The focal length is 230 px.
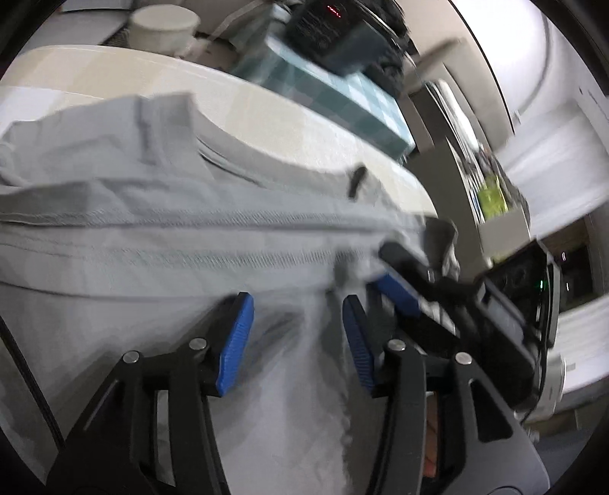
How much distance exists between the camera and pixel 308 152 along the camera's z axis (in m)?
0.213

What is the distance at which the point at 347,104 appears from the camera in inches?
22.94

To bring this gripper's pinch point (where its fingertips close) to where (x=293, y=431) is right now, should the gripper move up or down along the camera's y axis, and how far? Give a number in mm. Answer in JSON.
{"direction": "down", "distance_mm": 91}

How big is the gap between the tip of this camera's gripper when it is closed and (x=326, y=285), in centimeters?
4.3

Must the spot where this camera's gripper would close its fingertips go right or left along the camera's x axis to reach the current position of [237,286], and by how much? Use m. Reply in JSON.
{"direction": "left", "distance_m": 0.035}

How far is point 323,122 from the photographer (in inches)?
9.73

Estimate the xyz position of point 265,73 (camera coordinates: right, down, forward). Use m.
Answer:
(-0.083, -0.408, 0.463)

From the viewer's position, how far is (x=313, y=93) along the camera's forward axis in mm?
541

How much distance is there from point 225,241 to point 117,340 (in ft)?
0.276

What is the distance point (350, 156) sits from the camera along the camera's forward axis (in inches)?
10.07

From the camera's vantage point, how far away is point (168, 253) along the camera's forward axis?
0.110 metres

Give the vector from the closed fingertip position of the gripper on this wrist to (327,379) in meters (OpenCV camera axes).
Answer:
(0.020, 0.063, 0.013)

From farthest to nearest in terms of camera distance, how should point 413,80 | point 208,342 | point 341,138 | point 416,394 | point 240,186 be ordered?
1. point 413,80
2. point 341,138
3. point 240,186
4. point 208,342
5. point 416,394

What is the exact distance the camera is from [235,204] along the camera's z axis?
0.139 meters

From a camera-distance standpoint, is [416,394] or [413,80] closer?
[416,394]

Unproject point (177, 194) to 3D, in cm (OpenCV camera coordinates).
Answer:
(-6.8, -2.6, 11.8)

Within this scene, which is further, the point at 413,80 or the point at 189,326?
the point at 413,80

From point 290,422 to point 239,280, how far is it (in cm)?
10.0

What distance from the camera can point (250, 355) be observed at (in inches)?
4.87

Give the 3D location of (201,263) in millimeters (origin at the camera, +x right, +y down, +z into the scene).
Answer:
(-53, 13, 121)

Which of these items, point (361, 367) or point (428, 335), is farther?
point (428, 335)

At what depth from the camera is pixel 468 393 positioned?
0.046m

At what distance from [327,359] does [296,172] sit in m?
0.147

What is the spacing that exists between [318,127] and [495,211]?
27.02 inches

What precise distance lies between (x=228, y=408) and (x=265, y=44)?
672 mm

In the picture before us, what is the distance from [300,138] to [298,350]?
0.185 meters

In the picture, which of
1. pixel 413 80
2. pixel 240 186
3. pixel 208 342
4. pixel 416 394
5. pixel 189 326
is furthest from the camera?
pixel 413 80
